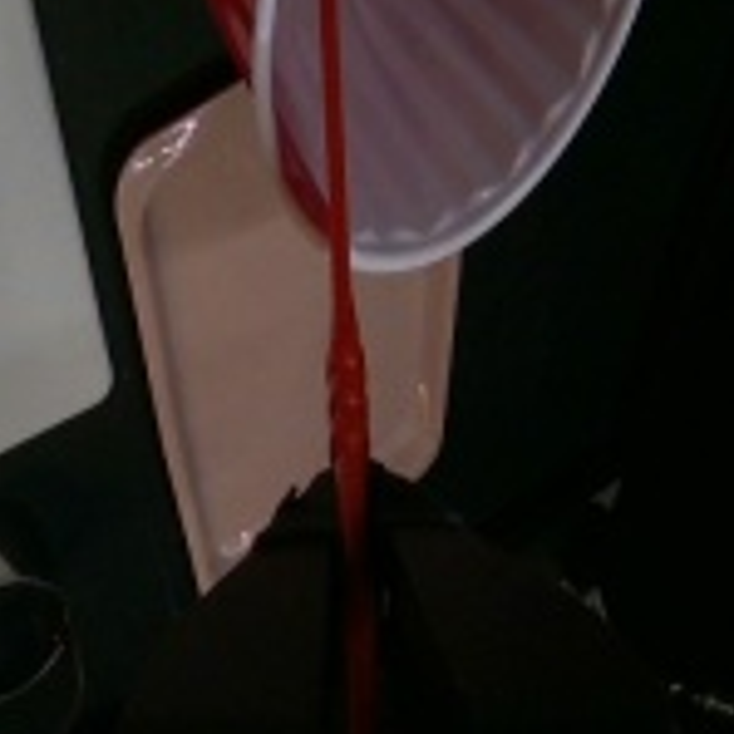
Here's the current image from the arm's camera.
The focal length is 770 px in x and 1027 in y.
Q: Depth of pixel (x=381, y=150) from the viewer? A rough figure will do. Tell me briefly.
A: Roughly 211 mm from the viewpoint.
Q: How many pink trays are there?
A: There is one pink tray.
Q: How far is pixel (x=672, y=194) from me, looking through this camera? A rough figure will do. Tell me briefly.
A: Approximately 478 mm.
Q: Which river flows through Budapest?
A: The Danube.
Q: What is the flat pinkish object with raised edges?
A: It is a tray.
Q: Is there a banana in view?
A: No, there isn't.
